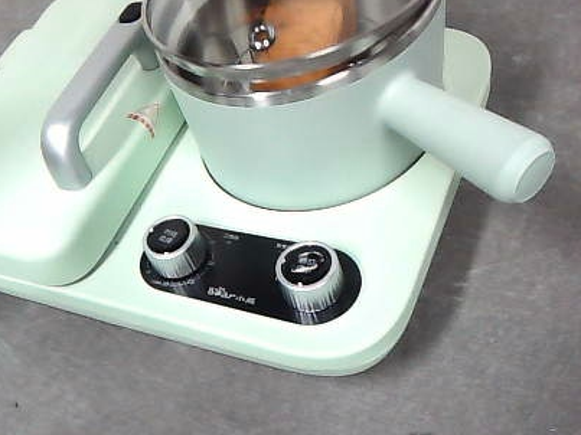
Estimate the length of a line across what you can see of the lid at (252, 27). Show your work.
True size ~ 13.3 cm
Edge pixels: (147, 29), (401, 26)
Size in the image = sqrt((401 - 147)**2 + (29 - 26)**2) = 254 px
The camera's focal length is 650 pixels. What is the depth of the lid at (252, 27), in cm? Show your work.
Distance = focal length * true size / size in the image = 650 * 13.3 / 254 = 34.0 cm
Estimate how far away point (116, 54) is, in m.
0.398
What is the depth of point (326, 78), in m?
0.305
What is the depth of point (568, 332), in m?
0.352
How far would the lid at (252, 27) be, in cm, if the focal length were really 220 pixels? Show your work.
Distance = focal length * true size / size in the image = 220 * 13.3 / 254 = 11.5 cm
